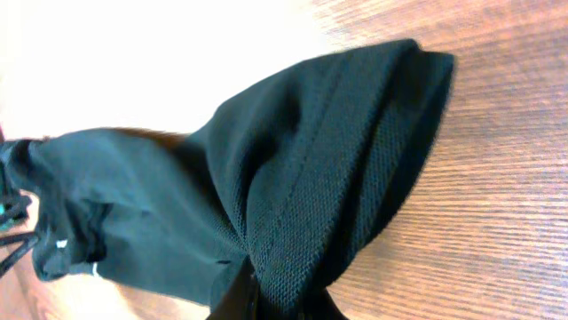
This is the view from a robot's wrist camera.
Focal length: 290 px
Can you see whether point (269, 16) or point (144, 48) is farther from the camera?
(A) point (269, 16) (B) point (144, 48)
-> (B)
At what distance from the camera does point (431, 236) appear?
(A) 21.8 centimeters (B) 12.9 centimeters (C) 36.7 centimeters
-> (B)
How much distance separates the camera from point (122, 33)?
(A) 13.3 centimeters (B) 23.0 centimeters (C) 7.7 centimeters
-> (B)
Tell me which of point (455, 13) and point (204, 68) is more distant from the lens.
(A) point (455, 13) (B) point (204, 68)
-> (B)
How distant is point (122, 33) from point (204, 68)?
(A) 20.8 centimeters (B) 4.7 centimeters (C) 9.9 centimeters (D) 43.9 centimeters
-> (C)
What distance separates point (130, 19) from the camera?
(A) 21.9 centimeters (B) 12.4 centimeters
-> (A)
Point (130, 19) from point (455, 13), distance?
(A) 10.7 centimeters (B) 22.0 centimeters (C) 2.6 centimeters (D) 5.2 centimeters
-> (B)
